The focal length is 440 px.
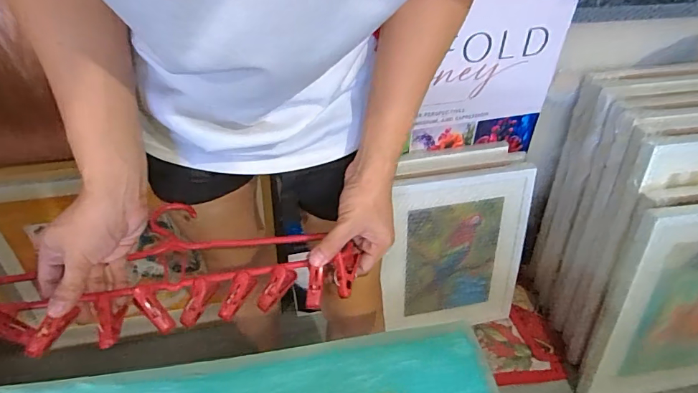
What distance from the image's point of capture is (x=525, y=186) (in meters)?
0.98

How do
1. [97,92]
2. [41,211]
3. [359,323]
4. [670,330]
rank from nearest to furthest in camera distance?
[97,92]
[359,323]
[41,211]
[670,330]

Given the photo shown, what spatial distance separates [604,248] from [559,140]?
276 mm

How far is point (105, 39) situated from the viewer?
359mm

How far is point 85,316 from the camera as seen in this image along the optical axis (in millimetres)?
441

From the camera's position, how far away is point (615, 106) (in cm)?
90.2

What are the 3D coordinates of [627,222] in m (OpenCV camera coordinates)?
(0.556, 0.052, 0.894)

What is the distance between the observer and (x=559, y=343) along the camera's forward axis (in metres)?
1.13

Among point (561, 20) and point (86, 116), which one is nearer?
point (86, 116)

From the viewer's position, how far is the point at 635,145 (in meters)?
0.86

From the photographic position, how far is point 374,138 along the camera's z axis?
459 millimetres

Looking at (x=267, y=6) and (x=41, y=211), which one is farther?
(x=41, y=211)

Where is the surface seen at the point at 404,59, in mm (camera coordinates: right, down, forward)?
(54, -134, 431)

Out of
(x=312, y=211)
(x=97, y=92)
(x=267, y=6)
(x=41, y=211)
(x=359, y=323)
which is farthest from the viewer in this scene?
(x=41, y=211)

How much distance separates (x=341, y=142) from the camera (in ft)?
1.68

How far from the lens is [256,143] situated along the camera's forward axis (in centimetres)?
43.8

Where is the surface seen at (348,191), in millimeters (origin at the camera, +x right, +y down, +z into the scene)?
(-1, -5, 482)

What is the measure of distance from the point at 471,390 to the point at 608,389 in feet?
3.69

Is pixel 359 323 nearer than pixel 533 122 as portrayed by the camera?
Yes

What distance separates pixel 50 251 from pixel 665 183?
3.370 ft

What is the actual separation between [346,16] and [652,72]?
3.215ft

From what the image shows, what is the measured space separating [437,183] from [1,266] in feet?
2.96

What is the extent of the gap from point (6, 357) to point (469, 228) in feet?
3.98
